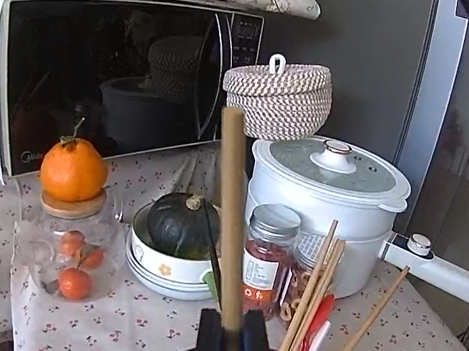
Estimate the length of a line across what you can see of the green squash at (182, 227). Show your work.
Real size: about 9.1 cm
Endpoints: (179, 258), (186, 192)
Size in pixels = sqrt((186 - 179)^2 + (258 - 192)^2) = 66 px
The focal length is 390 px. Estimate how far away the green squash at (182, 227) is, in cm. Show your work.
Depth = focal length * real size / size in pixels = 390 * 9.1 / 66 = 53.8 cm
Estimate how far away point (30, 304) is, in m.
0.452
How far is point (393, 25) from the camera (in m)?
0.636
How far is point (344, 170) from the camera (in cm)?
52.4
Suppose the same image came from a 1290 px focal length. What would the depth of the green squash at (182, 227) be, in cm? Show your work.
Depth = focal length * real size / size in pixels = 1290 * 9.1 / 66 = 177.9 cm
